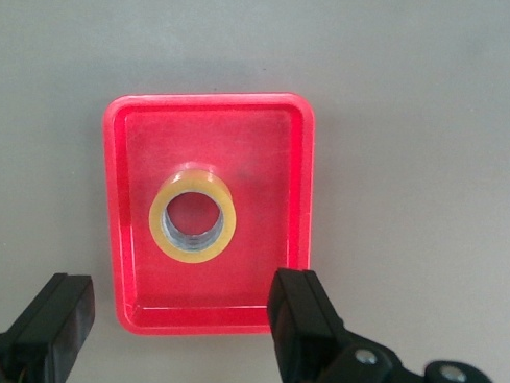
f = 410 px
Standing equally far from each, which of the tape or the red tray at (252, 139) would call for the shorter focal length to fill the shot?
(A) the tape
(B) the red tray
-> B
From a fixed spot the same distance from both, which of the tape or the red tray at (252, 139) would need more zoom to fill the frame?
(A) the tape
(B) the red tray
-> A
